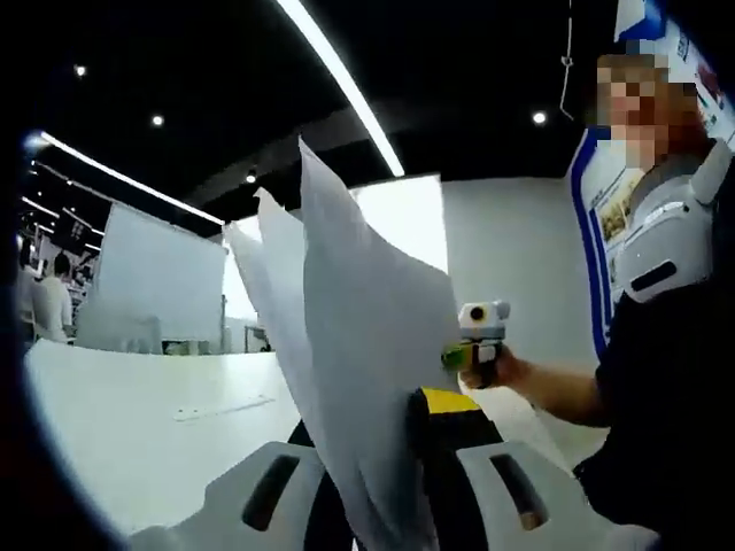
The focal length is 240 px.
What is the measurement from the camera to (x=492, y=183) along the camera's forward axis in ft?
8.348

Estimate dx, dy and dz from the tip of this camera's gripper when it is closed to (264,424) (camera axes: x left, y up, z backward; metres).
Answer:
(0.223, -0.216, -0.209)

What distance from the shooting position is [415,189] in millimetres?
2844

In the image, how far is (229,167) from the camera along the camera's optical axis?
2.564m

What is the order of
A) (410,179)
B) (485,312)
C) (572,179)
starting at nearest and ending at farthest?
1. (485,312)
2. (572,179)
3. (410,179)

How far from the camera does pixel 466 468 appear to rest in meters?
0.048

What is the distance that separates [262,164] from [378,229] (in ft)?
5.998

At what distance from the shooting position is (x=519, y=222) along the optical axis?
7.727ft

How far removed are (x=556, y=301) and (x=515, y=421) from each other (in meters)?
2.269

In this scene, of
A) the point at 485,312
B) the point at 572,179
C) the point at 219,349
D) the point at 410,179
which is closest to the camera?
the point at 485,312

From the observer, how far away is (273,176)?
293.5cm

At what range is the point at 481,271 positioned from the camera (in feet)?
7.885

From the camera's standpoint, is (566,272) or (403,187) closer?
(566,272)

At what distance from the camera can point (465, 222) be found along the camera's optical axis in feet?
8.403

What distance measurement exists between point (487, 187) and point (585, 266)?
1460 mm

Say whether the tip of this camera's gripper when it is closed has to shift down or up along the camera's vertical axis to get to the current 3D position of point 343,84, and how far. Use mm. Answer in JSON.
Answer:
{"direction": "up", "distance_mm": 1451}

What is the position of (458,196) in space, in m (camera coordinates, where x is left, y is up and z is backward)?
(-0.804, 0.925, -2.646)

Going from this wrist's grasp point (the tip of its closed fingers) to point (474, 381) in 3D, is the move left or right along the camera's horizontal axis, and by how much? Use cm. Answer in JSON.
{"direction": "right", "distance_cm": 14.2}

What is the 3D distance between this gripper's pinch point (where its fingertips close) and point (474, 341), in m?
0.291

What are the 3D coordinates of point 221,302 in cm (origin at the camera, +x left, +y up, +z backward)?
(105.7, -16.5, -124.3)

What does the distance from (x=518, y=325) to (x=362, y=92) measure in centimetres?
252.1

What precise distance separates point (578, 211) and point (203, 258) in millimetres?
3354

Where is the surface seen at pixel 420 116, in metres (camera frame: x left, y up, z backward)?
(-0.316, 1.622, -2.064)

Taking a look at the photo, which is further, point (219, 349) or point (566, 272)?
point (566, 272)

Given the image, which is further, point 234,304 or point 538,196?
point 234,304

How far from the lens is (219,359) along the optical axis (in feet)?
2.523

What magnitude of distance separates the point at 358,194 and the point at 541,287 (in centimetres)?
250.3
